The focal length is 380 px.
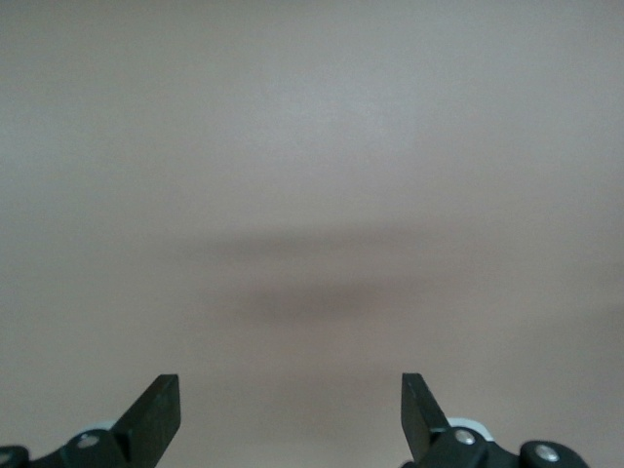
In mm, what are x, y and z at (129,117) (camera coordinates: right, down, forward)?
(-242, -157, 489)

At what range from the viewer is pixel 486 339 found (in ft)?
1.768

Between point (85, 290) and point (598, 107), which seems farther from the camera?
point (85, 290)

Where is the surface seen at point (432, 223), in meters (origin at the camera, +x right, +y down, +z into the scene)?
(0.158, -0.020, 0.510)

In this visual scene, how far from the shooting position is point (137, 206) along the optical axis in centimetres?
51.0

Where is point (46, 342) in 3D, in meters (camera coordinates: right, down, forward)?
(-0.392, 0.153, 0.547)

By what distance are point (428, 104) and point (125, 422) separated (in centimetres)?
47.8

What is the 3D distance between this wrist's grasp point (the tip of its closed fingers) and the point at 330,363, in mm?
402

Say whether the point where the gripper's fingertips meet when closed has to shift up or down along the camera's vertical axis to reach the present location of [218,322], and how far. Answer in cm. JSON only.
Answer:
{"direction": "down", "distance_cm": 5.7}

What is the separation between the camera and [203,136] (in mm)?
493

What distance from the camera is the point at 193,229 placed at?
1.688ft

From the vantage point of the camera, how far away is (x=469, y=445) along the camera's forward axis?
0.100 m

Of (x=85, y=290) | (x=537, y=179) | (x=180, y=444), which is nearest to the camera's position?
(x=537, y=179)

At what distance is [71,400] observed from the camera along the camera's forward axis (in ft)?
1.845

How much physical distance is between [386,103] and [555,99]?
8.51 inches

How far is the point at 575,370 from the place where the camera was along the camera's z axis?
54.6 cm

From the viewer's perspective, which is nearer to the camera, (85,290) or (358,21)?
(358,21)

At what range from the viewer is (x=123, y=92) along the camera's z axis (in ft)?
1.585

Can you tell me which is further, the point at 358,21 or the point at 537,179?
the point at 537,179

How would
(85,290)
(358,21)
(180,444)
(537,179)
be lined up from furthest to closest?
(180,444)
(85,290)
(537,179)
(358,21)

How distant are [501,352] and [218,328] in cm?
40.9

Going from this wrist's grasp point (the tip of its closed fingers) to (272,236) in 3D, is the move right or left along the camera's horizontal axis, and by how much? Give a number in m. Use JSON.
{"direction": "left", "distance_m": 0.047}

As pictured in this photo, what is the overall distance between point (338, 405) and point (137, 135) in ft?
1.549

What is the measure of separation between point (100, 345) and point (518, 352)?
606 millimetres

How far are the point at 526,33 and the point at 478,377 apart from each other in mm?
467

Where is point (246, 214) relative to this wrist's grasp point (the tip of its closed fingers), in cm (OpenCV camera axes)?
(-8.2, -9.5, 34.6)

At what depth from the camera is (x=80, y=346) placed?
0.547 metres
